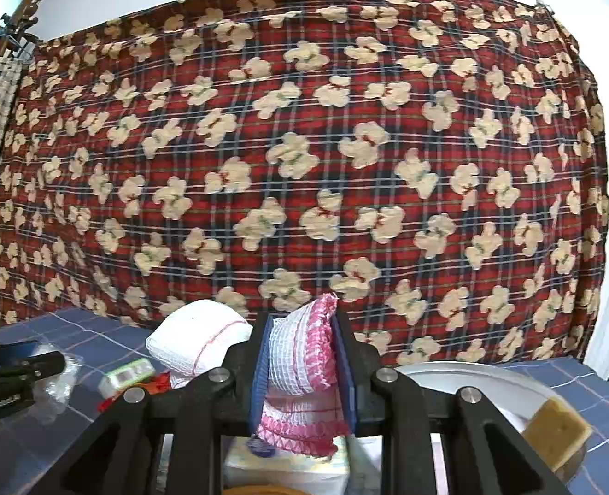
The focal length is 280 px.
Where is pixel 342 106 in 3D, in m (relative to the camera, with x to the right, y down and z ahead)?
(0.061, -0.222, 0.404)

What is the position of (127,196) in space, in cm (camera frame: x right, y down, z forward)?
(-32.4, -9.3, 44.0)

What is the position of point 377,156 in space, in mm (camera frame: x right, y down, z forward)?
(113, -140, 409)

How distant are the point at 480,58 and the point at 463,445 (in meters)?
0.589

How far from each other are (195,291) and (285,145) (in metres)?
0.281

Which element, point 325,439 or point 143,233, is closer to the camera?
point 325,439

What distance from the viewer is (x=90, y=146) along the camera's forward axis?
17.43 inches

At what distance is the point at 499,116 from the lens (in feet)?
1.311

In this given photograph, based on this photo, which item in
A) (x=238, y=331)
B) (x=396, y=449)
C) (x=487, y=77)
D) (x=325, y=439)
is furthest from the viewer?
(x=487, y=77)

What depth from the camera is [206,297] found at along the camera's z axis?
450 mm

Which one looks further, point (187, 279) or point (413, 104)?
point (187, 279)

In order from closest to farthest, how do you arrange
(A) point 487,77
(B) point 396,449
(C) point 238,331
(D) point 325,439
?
(B) point 396,449 → (D) point 325,439 → (C) point 238,331 → (A) point 487,77

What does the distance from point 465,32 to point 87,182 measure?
863 mm

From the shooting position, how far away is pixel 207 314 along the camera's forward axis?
0.132 m

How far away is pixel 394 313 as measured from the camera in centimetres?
44.6

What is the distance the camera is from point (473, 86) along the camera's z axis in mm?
384

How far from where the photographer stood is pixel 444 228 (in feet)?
1.384

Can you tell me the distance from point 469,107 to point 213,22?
1.751 ft

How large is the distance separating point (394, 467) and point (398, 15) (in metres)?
0.629

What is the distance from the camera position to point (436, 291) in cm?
43.8

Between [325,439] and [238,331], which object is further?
[238,331]

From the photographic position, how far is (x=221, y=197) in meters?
0.425
